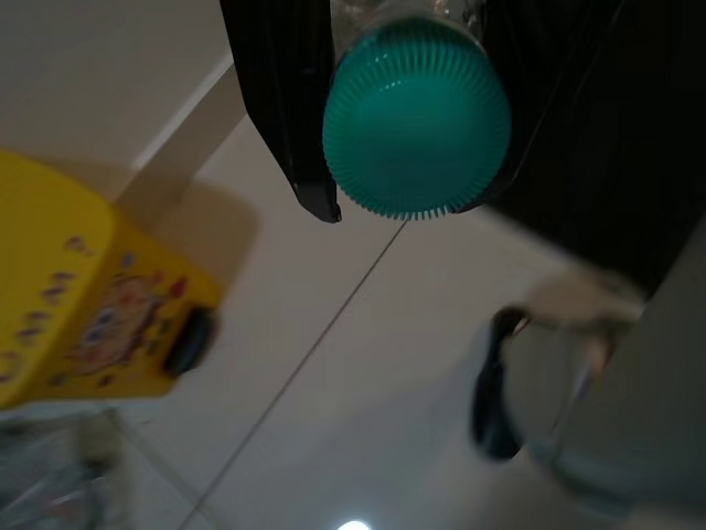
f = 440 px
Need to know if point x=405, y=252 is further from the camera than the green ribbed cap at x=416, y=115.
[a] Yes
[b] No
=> a
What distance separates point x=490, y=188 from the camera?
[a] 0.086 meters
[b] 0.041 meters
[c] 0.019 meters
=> a
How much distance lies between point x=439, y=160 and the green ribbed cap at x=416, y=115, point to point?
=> 0.008 meters
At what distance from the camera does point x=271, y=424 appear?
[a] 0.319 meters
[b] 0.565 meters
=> b
